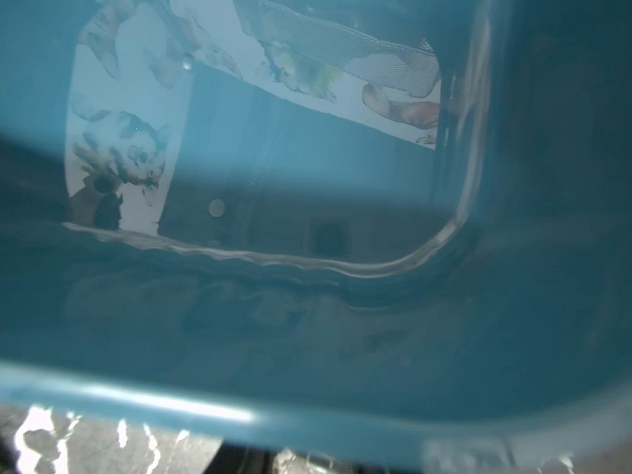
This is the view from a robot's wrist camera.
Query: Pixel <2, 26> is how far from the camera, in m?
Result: 0.105 m
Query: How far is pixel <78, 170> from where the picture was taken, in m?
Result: 0.104 m
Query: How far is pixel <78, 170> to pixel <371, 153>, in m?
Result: 0.115 m
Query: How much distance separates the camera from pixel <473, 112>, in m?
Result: 0.098 m
